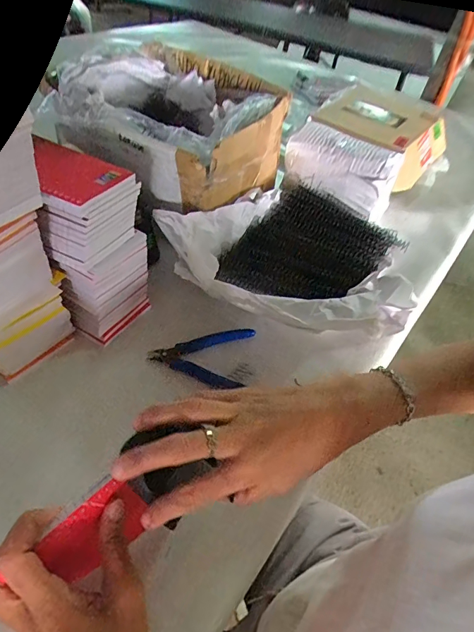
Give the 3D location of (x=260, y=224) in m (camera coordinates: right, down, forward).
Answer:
(0.035, -0.135, 0.581)

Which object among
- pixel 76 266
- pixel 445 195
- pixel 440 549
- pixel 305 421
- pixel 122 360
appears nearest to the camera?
pixel 440 549

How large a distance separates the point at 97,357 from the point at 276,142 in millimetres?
431

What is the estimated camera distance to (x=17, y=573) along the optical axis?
0.231 m

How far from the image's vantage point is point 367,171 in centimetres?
61.4

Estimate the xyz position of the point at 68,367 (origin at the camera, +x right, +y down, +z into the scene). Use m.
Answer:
(-0.184, 0.057, 0.430)

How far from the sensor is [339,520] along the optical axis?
1.705 feet

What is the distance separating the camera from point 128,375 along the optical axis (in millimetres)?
429

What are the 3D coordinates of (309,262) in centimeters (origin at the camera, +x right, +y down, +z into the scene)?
(9.7, -7.2, 52.9)

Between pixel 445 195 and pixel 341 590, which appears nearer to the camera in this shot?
pixel 341 590

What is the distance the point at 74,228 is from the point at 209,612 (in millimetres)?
343

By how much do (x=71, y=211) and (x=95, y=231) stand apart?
1.16 inches

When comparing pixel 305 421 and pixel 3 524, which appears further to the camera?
pixel 3 524

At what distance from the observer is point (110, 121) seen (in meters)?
0.488

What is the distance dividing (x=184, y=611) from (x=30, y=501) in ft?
0.512

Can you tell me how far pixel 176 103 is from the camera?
693 mm

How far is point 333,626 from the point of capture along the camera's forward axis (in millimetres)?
265

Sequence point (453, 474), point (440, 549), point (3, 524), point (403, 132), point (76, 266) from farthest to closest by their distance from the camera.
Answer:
1. point (453, 474)
2. point (403, 132)
3. point (76, 266)
4. point (3, 524)
5. point (440, 549)

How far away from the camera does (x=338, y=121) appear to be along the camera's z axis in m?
0.926

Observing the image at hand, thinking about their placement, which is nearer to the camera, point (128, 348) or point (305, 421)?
point (305, 421)

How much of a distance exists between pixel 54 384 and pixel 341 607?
0.325 metres

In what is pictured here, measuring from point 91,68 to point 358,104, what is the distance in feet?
1.925

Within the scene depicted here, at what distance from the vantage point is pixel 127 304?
1.504ft
